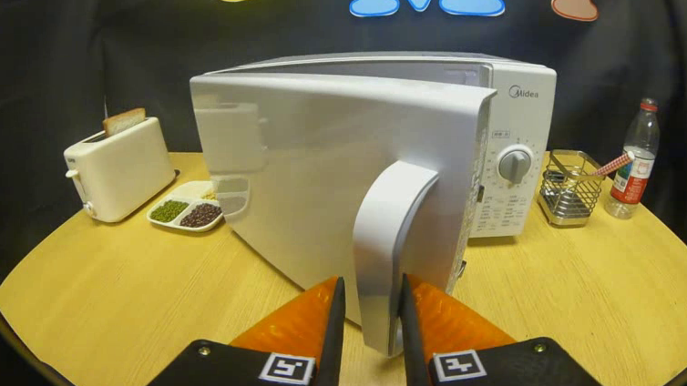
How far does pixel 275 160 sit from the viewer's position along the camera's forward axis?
197 millimetres

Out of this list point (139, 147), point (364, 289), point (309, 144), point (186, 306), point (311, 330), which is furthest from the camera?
point (139, 147)

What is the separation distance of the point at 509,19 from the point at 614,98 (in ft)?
1.115

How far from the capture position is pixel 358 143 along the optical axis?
0.444 feet

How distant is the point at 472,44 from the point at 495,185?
0.423 metres

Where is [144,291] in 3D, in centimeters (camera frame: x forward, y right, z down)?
(30.4, -26.1, 15.5)

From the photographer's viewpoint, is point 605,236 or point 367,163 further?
point 605,236

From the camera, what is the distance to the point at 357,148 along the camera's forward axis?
0.449 ft

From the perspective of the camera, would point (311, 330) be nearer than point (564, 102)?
Yes

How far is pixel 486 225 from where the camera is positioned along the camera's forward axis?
323 millimetres

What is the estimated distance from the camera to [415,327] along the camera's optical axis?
99mm

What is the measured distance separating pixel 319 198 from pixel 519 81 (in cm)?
21.4

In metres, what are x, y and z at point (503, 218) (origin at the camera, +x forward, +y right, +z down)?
(0.313, 0.185, 0.039)

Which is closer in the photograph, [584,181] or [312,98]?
[312,98]

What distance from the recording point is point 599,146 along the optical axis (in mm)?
526

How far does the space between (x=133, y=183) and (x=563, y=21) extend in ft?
3.183

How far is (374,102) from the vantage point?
0.118m

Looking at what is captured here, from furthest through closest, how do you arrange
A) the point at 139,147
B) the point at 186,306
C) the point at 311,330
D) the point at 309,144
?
the point at 139,147
the point at 186,306
the point at 309,144
the point at 311,330

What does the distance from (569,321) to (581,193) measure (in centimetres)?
22.0

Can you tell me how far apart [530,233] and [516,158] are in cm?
15.2

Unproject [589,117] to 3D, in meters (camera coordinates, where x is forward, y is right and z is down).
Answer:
(0.501, 0.574, -0.185)

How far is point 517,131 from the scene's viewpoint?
0.248 metres

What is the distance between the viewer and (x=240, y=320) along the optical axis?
270 millimetres
